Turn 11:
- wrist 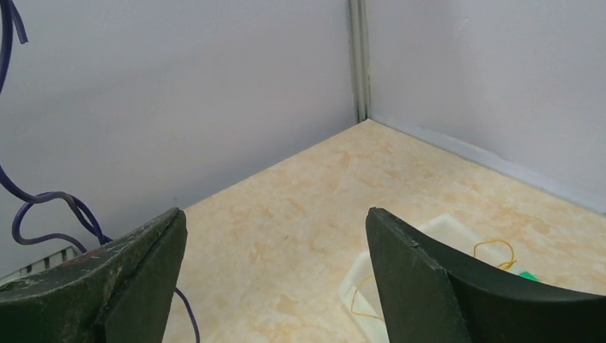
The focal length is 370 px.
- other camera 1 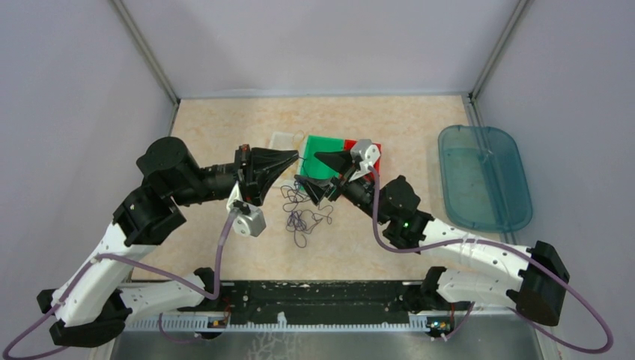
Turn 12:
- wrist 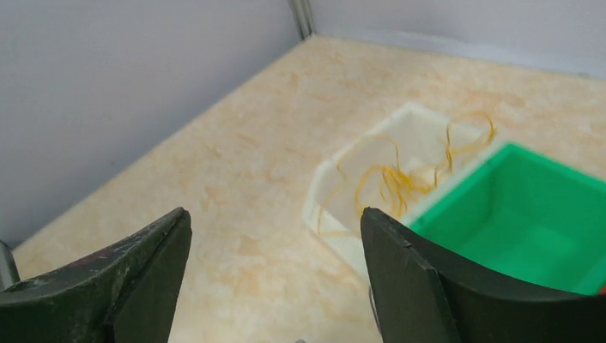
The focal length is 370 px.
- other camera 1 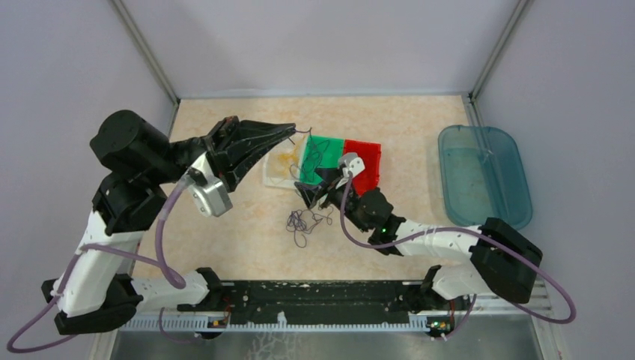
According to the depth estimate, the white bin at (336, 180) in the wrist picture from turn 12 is 40.2 cm from the camera.
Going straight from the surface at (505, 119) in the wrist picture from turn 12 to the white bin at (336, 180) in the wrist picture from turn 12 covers 25.3 cm.
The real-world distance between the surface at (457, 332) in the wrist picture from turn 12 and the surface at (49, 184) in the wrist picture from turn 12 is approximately 70.2 cm.
